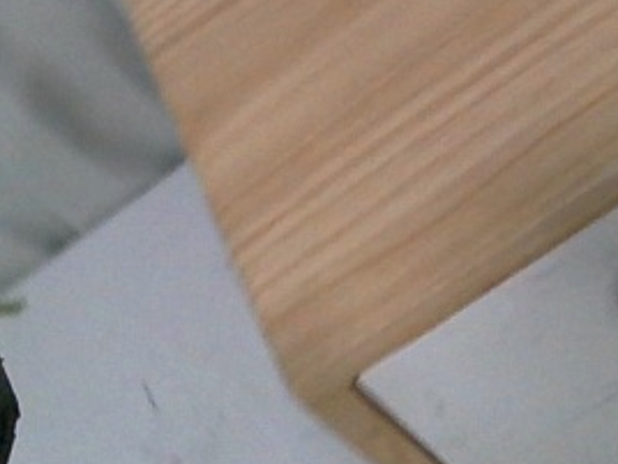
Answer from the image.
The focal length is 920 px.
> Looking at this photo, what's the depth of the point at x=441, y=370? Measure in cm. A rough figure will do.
~22 cm.
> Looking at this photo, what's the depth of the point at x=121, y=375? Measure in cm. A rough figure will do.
~50 cm.
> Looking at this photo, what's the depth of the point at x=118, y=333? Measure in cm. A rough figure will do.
~52 cm.
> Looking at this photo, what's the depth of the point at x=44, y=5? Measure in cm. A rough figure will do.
~46 cm.
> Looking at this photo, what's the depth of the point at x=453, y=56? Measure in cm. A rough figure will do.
~23 cm.
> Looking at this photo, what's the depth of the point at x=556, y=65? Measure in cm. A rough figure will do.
~21 cm.
